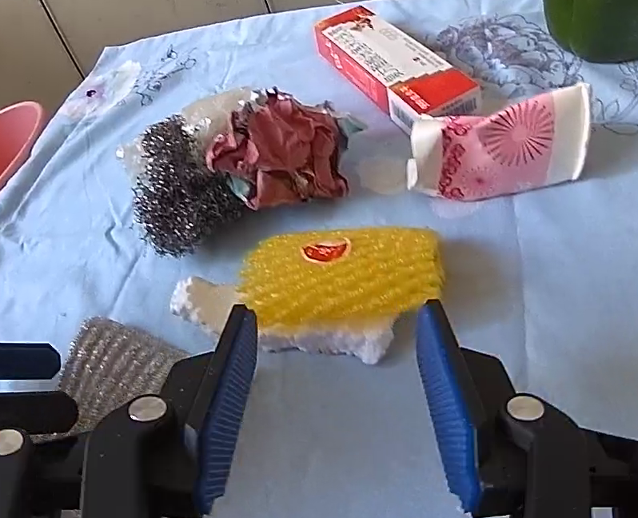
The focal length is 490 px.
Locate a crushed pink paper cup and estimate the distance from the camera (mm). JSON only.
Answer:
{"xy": [502, 150], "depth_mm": 201}

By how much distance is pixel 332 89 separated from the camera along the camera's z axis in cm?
31.3

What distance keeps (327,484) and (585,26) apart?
0.274m

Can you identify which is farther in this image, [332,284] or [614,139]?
[614,139]

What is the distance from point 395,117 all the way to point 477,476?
0.232m

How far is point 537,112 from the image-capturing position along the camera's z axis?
0.621 feet

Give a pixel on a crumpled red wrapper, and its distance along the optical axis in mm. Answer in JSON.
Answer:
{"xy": [282, 161], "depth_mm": 222}

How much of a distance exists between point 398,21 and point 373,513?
0.320m

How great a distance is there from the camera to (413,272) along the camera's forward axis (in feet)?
0.598

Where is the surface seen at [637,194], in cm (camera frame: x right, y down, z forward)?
(15.1, -2.6, 19.8)

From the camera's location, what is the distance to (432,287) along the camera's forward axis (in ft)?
0.588

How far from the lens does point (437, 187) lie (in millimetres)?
221

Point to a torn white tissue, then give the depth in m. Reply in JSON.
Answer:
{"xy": [325, 340], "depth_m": 0.193}

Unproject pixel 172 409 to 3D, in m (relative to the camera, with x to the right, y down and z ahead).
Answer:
(-0.026, 0.027, 0.081)

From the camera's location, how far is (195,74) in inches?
14.75

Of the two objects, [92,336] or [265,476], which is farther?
[92,336]

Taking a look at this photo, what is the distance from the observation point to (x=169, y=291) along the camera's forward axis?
244 mm

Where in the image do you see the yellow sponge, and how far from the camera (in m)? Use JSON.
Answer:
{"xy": [346, 273], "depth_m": 0.187}

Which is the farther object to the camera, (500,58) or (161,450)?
(500,58)

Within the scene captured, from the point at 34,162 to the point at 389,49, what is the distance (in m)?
0.295

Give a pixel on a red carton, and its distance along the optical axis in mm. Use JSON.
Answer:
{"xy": [392, 61], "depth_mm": 274}

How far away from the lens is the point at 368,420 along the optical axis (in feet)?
0.580
